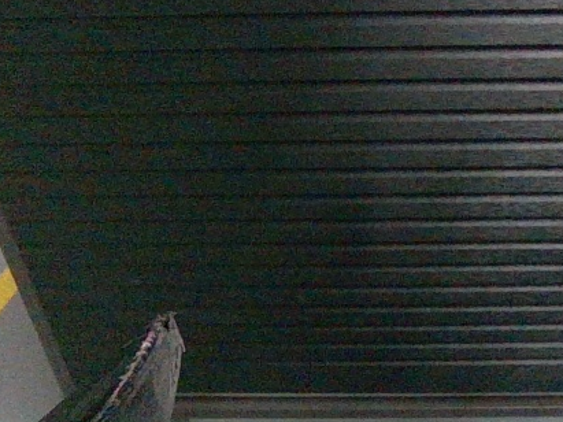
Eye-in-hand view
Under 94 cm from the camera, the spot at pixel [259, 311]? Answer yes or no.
yes

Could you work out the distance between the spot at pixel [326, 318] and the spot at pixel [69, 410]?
roughly 43.3 cm

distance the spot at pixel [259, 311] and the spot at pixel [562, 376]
roughly 30.3 cm

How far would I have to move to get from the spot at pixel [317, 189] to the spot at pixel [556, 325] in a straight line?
roughly 25.7 cm

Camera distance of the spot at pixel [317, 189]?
roughly 43.2 cm

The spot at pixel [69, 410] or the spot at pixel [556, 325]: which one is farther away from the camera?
the spot at pixel [556, 325]

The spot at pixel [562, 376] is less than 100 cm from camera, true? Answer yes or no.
yes

